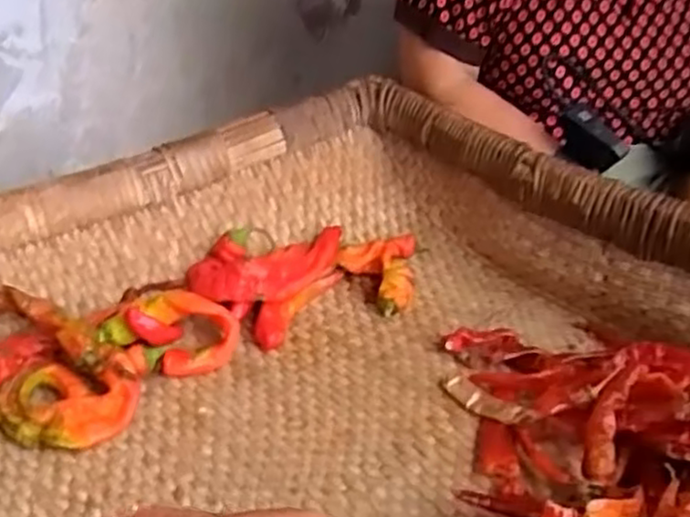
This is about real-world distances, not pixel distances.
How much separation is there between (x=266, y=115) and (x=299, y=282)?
158 millimetres

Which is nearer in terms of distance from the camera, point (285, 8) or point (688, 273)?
point (688, 273)

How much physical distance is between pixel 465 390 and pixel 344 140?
0.878 ft

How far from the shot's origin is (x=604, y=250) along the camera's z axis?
0.539 metres

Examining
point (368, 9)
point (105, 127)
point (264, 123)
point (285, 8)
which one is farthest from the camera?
point (368, 9)

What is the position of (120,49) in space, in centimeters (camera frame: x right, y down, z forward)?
(-32.9, -30.6, 103.4)

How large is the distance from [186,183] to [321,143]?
0.133 m

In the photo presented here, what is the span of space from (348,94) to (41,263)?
30.1 centimetres

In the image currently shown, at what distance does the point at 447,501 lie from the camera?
1.335 feet

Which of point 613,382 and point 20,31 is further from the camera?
point 20,31

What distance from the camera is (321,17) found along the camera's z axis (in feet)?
4.851

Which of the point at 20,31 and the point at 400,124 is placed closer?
the point at 400,124

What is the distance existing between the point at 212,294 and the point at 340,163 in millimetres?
198

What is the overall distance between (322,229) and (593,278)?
0.219 meters

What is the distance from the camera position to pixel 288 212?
614mm

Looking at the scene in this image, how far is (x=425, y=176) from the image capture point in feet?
2.166

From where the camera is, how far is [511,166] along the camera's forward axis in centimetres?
57.3

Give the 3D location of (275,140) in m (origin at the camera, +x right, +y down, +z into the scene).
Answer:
(-0.059, -0.101, 0.613)

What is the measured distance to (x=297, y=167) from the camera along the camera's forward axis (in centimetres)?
63.3

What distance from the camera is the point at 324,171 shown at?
2.120 ft

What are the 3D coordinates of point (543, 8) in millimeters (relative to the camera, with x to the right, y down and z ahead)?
(197, -249, 714)

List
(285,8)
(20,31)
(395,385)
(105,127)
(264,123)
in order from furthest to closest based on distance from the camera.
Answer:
(285,8), (105,127), (20,31), (264,123), (395,385)

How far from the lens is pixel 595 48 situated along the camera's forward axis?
729 millimetres
